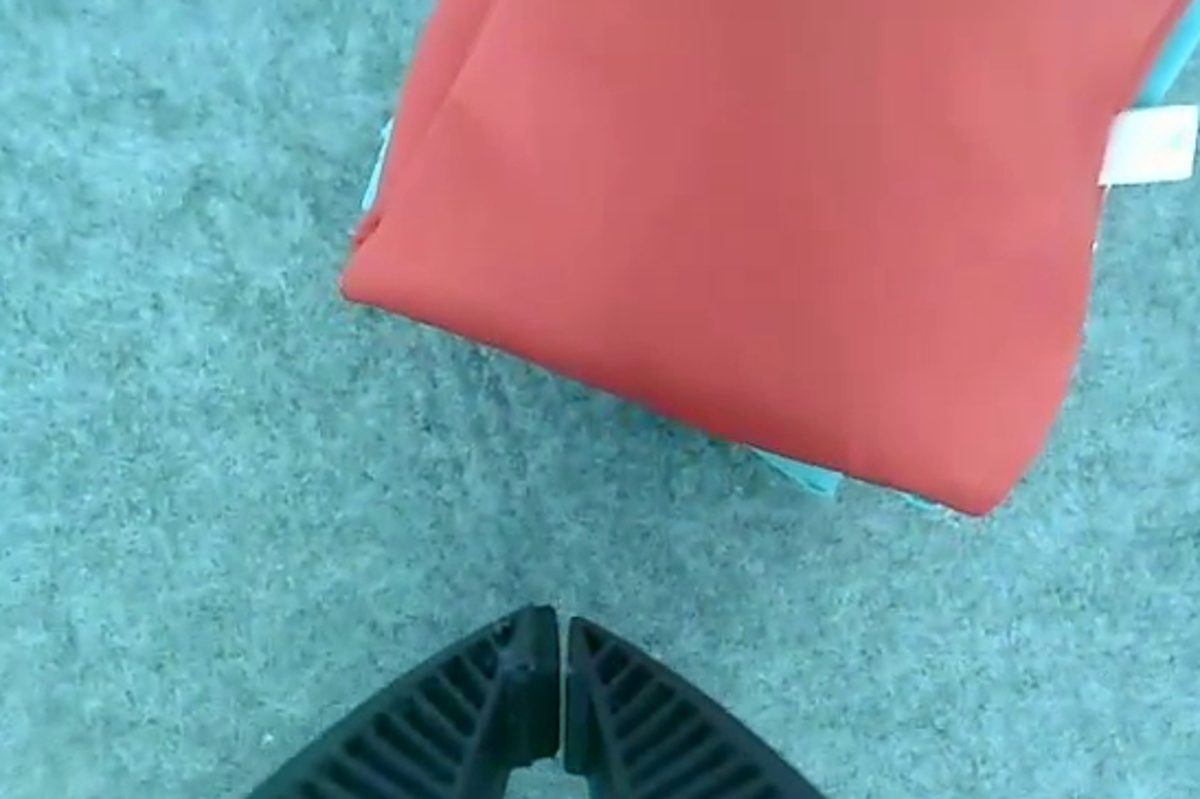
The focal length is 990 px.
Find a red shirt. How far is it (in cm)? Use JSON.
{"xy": [782, 192], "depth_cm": 19.4}
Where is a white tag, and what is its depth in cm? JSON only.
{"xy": [1150, 145], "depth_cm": 20.0}
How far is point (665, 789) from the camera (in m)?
0.100
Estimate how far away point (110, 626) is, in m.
0.245
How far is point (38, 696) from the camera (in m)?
0.243
